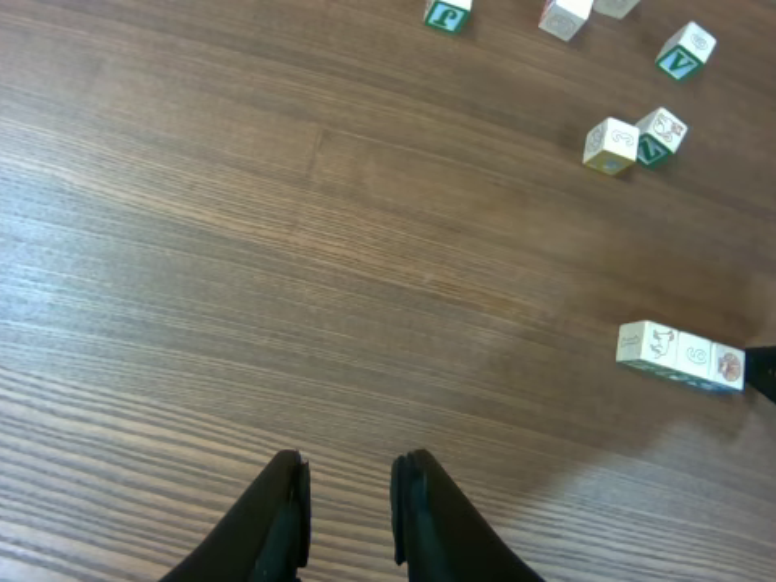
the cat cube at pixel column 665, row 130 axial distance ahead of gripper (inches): 14.6
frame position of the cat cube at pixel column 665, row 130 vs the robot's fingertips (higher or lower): higher
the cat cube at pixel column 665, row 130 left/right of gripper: right
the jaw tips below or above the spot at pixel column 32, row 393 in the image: below
